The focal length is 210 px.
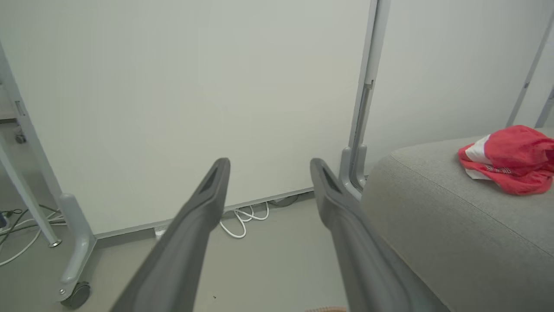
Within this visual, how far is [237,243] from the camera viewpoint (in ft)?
2.409

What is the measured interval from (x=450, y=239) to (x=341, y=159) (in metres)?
0.504

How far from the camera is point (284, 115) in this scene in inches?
28.38

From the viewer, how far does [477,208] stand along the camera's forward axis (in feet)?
1.283

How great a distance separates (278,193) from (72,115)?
0.681 m

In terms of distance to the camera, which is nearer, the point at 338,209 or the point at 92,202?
the point at 338,209

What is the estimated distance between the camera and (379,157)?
97.0 centimetres

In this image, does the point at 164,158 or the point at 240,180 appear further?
the point at 240,180

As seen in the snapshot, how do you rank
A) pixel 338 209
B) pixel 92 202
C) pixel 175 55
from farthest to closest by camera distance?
pixel 92 202 > pixel 175 55 > pixel 338 209

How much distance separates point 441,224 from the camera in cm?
43.6

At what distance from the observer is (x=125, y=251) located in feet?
2.296

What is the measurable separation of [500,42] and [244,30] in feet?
3.820

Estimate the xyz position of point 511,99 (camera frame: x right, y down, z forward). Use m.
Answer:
(1.304, -0.278, 1.108)

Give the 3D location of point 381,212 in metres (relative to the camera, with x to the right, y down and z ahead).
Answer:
(0.298, 0.181, 0.599)

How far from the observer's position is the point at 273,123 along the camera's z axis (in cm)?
71.7

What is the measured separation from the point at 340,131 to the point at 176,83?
23.43 inches

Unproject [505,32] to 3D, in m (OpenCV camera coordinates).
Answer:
(1.028, -0.527, 0.886)

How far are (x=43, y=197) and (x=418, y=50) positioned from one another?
5.182 ft

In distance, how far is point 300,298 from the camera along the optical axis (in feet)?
1.875

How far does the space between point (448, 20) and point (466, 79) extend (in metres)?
0.318

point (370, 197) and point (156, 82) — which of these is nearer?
point (156, 82)

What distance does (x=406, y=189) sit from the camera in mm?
520

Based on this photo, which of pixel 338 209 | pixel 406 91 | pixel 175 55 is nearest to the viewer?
pixel 338 209
